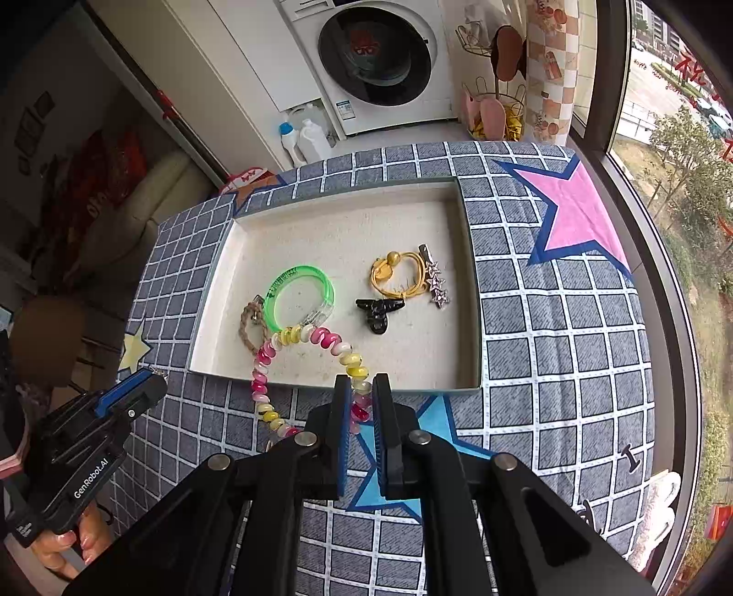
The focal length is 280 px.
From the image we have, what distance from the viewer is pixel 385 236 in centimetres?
28.8

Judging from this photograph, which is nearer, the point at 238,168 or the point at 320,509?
the point at 320,509

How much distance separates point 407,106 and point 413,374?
1.325 m

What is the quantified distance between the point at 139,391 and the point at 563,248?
382 mm

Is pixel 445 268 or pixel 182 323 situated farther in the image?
pixel 182 323

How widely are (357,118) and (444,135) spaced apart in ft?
1.415

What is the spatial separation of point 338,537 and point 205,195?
1.516m

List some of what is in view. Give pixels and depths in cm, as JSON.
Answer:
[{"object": "sparkly star clip", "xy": [435, 280], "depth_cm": 24.3}]

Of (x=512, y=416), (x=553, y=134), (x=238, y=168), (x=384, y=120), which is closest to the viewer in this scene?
(x=512, y=416)

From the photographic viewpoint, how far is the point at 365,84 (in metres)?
0.916

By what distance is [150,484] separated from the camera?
0.867 feet

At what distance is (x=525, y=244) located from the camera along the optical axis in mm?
239

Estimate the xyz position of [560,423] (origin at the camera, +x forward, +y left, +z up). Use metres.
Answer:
(0.174, -0.165, -0.090)

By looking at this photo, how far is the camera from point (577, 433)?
0.541ft

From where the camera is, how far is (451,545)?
0.038 meters

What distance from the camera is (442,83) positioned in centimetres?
90.9

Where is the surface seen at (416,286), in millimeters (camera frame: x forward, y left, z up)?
(246, -51, 24)

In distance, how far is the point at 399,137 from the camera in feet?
3.872
